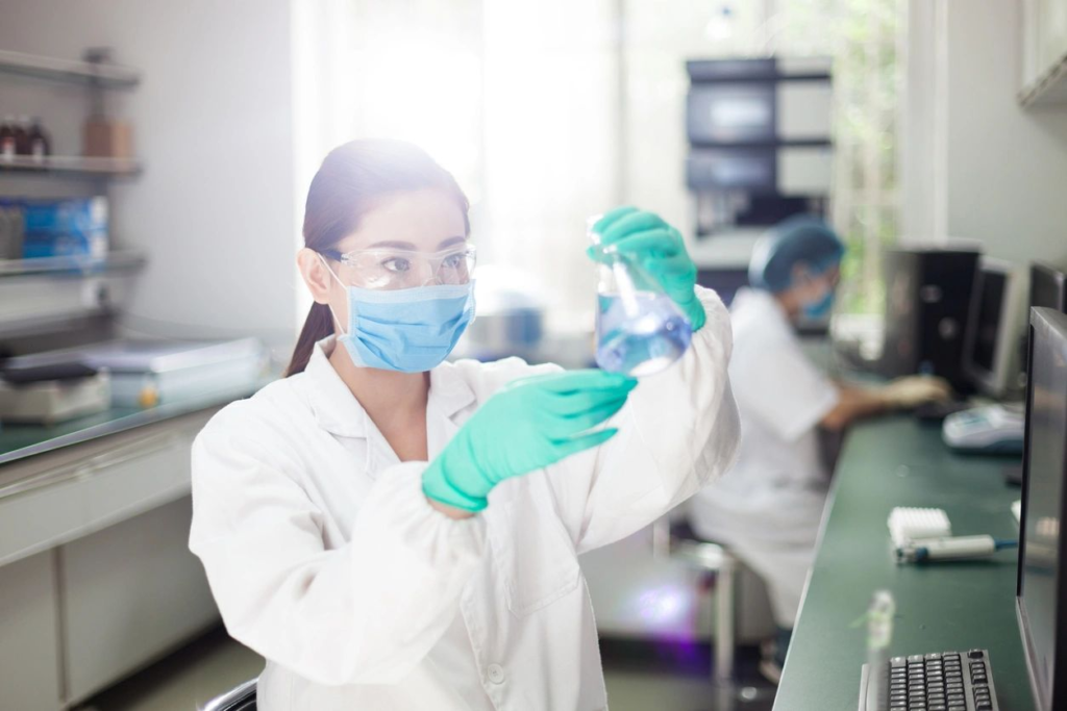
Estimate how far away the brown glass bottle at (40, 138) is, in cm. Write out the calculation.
Edges: (38, 118), (39, 160)
Physical size: about 12.3 cm
Size in pixels = sqrt((39 - 38)^2 + (160 - 118)^2) = 42 px
Focal length: about 1060 px
Depth = focal length * physical size / size in pixels = 1060 * 12.3 / 42 = 310.4 cm
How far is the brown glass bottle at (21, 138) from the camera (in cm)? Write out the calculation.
Edges: (20, 117), (22, 154)
Physical size: about 10.8 cm
Size in pixels = sqrt((22 - 20)^2 + (154 - 117)^2) = 37 px
Depth = focal length * physical size / size in pixels = 1060 * 10.8 / 37 = 309.4 cm
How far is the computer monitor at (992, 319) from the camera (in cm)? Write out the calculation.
Edges: (1005, 261), (988, 395)
Physical size: about 38.6 cm
Size in pixels = sqrt((1005 - 988)^2 + (395 - 261)^2) = 135 px
Depth = focal length * physical size / size in pixels = 1060 * 38.6 / 135 = 303.1 cm
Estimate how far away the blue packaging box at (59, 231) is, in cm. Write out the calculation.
Edges: (23, 226), (108, 226)
Physical size: about 26.2 cm
Size in pixels = 108 - 23 = 85 px
Depth = focal length * physical size / size in pixels = 1060 * 26.2 / 85 = 326.7 cm
